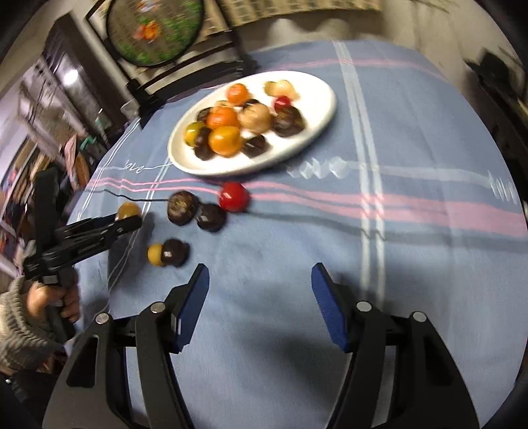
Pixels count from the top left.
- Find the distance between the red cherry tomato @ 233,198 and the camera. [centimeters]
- 20.3 cm
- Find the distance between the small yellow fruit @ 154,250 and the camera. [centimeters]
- 20.8 cm
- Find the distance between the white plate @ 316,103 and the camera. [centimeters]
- 24.7 cm
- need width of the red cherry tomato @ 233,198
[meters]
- 0.031 m
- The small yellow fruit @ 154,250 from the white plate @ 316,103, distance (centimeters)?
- 28.4 cm
